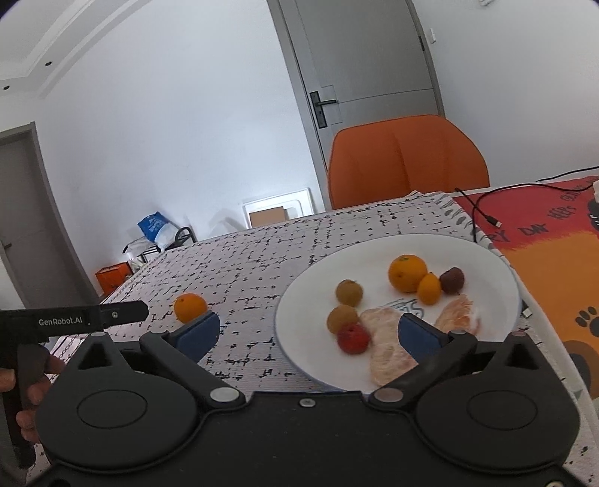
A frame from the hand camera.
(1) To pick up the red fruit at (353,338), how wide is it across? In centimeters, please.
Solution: 2.5 cm, roughly.
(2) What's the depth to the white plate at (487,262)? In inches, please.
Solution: Depth: 8.5 in.
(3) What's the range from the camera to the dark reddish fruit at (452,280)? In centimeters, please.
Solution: 22.6 cm.
